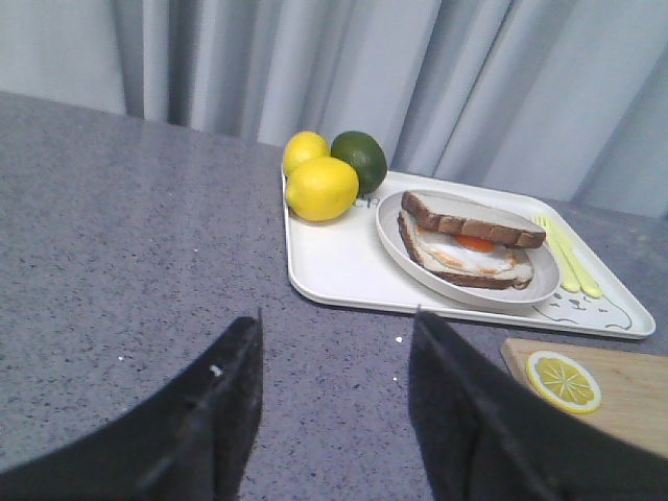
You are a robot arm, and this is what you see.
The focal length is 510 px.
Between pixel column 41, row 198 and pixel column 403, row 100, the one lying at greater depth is pixel column 403, row 100.
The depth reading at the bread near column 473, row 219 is 50 cm.
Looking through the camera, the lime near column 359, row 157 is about 58 cm away.
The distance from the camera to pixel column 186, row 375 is 9 cm.
